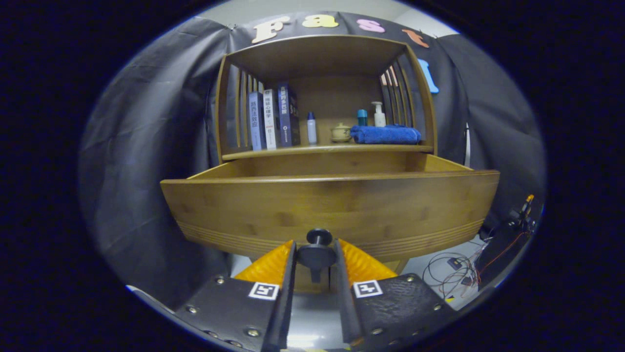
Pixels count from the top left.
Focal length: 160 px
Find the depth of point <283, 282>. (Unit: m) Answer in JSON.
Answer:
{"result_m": 0.075}
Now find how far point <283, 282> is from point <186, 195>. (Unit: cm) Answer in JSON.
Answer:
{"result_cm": 19.1}
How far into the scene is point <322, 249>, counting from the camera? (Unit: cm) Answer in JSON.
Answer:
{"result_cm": 12.2}
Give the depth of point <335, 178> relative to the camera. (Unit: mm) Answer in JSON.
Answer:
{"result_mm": 142}
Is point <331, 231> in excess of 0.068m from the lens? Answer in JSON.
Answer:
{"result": true}
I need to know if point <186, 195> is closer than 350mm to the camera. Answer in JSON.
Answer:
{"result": true}
